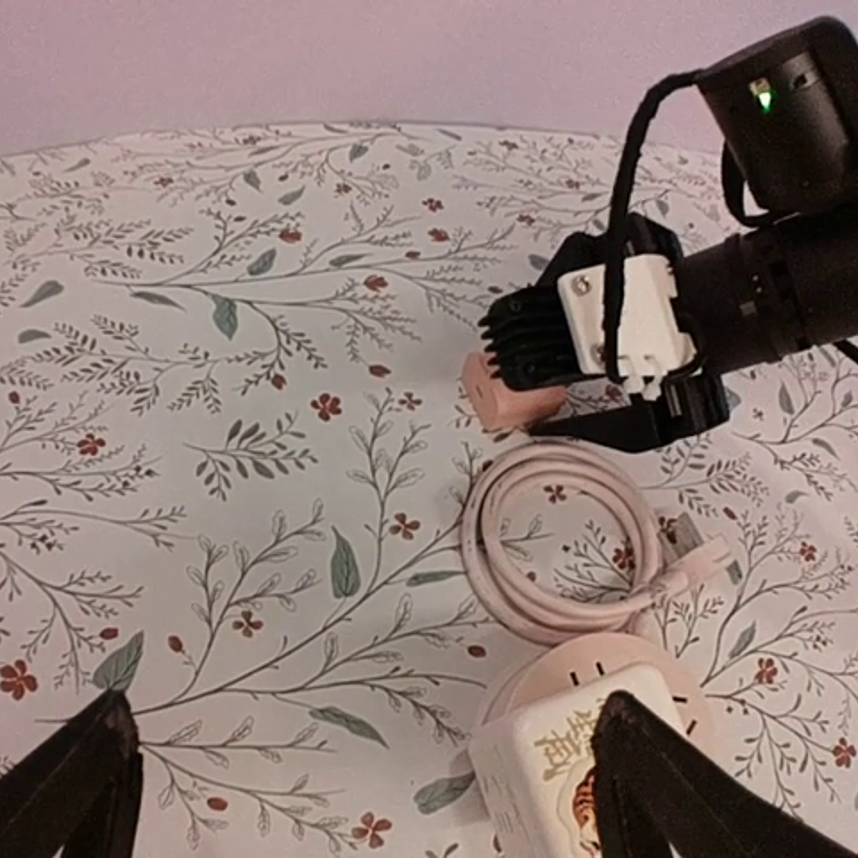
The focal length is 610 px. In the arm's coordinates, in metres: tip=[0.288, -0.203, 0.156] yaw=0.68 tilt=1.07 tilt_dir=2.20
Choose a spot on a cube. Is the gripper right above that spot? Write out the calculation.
Cube: pixel (576, 787)
Spot straight below the gripper: (326, 779)
Gap right in the image ≈ 0.067 m
Gap up in the image ≈ -0.011 m
Image right, in the arm's axes = (cos(yaw), sin(yaw)) = (cos(0.68), sin(0.68)) = (0.778, 0.629)
Image up, in the arm's axes = (-sin(yaw), cos(yaw)) = (-0.629, 0.778)
Move = gap right × image right + gap up × image up = 0.067 × (0.778, 0.629) + (-0.011) × (-0.629, 0.778) = (0.059, 0.034) m
Goal = tip + move = (0.288, -0.203) + (0.059, 0.034) = (0.347, -0.169) m
Distance to move = √(0.059² + 0.034²) = 0.068 m
Lined up (within 0.02 m)? 0.068 ≥ 0.02, so no
